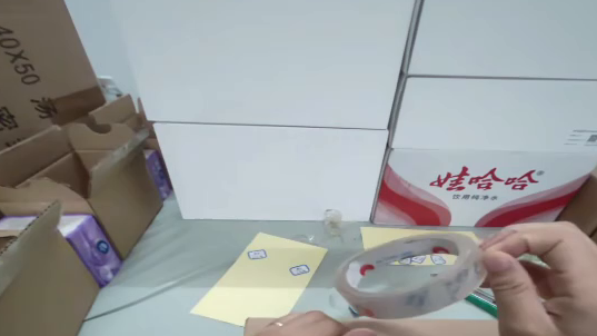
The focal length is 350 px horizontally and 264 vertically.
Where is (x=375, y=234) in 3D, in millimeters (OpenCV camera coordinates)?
(139, 156, 612)

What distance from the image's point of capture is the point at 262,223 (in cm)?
64.4

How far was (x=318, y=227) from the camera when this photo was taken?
24.13 inches

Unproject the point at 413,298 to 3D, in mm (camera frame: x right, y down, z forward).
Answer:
(58, 85, 159)

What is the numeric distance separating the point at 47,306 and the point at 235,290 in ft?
0.68

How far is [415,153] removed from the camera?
56.1cm

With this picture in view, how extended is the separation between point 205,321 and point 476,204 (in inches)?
19.95

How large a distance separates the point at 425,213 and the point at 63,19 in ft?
2.47

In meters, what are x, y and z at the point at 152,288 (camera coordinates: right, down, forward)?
(-0.201, 0.214, 0.453)

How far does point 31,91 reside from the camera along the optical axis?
0.60 m

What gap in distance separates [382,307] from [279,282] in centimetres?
32.6

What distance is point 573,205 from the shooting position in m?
0.59

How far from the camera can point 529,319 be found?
0.15 metres

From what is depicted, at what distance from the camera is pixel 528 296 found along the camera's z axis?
15.4cm

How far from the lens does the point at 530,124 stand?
0.53 meters

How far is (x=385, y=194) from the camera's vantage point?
0.61 m
